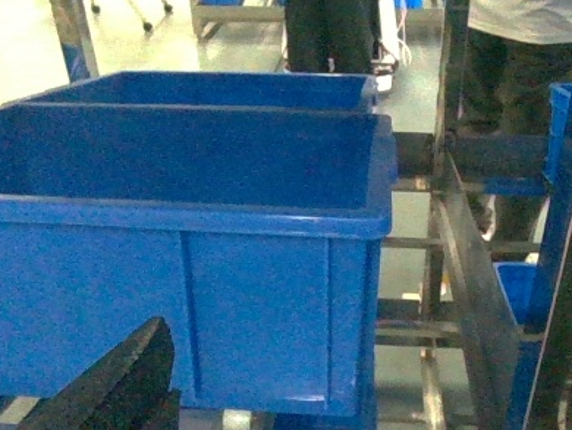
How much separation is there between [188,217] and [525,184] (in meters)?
0.789

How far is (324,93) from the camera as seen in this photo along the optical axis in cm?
95.3

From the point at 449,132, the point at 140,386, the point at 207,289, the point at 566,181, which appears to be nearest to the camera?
the point at 140,386

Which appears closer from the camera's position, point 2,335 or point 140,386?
point 140,386

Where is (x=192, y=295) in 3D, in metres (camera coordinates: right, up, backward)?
(-0.064, -0.056, -0.433)

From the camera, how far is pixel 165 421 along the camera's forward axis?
0.098m

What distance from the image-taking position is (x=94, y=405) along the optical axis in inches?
3.22

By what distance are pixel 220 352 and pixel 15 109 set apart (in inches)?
19.22

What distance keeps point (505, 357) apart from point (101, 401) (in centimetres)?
45.2

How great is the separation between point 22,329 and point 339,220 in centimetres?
27.1

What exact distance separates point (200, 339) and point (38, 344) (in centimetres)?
13.4

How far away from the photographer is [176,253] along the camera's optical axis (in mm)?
417

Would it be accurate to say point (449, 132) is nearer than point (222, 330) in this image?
No

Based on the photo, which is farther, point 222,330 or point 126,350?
point 222,330

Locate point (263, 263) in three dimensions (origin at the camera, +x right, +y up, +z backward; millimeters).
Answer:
(-14, -33, -408)

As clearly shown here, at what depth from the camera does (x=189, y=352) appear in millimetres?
444

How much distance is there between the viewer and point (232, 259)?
41.2cm

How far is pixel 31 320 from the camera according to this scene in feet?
1.581

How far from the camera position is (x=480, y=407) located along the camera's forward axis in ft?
1.790

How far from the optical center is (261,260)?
407mm

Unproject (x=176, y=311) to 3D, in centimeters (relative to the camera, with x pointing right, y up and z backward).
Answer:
(-7.6, -6.9, -44.3)

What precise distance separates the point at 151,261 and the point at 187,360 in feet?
0.263

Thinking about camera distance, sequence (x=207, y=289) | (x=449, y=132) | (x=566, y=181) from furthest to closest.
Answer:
(x=449, y=132)
(x=207, y=289)
(x=566, y=181)
